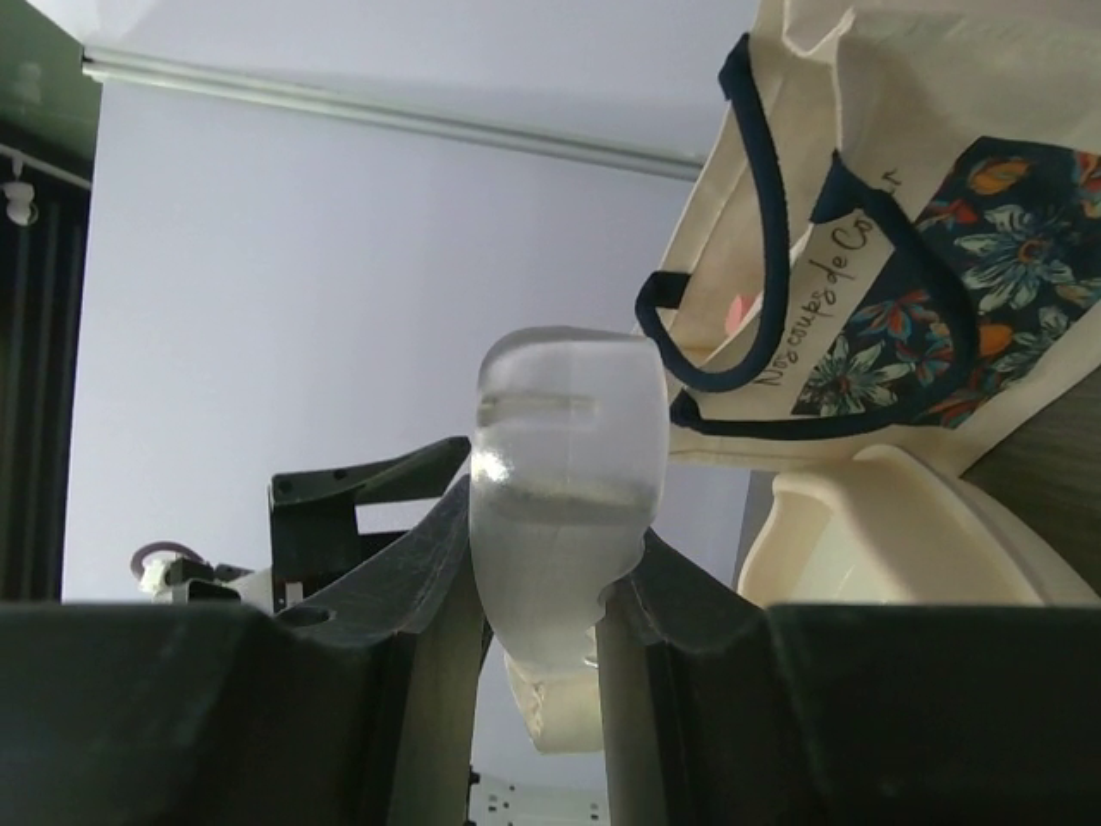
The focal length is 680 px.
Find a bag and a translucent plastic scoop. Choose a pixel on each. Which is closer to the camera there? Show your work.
Bag: pixel (965, 124), depth ~ 31.9 cm
Translucent plastic scoop: pixel (572, 437), depth ~ 8.4 cm
Comparison: 8.4 < 31.9
Closer: translucent plastic scoop
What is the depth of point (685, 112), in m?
0.775
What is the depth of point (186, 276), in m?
0.908
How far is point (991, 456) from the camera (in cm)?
49.6
